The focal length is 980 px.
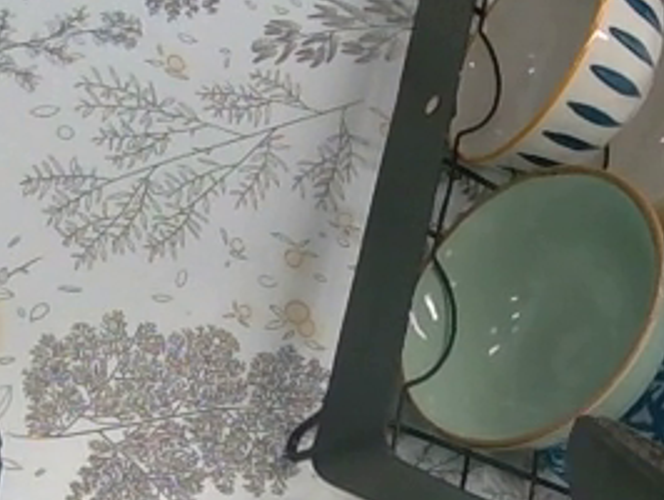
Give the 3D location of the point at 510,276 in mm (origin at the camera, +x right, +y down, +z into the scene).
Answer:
(75, 12, 419)

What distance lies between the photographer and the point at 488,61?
19.05 inches

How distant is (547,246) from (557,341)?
40mm

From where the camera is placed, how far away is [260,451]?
0.383 m

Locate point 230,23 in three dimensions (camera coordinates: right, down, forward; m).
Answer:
(-0.045, -0.100, 0.442)

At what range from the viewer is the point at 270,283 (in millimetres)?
410

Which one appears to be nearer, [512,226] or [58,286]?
[58,286]

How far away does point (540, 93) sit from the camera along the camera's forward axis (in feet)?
1.472

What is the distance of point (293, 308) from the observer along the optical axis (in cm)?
41.1

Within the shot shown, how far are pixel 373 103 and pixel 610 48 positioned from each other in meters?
0.120

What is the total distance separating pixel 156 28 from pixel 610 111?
191 mm

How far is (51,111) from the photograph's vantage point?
15.13 inches

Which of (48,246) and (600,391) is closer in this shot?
(600,391)

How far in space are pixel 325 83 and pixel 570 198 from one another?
12.8 cm

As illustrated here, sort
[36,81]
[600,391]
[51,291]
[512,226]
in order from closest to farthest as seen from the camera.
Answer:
[600,391], [51,291], [36,81], [512,226]

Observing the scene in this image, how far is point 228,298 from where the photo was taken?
39.8 centimetres

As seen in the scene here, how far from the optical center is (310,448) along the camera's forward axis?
1.198 ft

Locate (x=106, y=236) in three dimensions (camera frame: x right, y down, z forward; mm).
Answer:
(-88, -5, 379)

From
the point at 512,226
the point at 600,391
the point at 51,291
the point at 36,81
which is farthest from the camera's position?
the point at 512,226

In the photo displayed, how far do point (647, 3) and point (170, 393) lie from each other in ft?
0.795

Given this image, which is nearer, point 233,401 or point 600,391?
point 600,391

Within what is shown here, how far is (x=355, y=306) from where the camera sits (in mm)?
383

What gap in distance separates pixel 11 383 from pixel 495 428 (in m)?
0.180
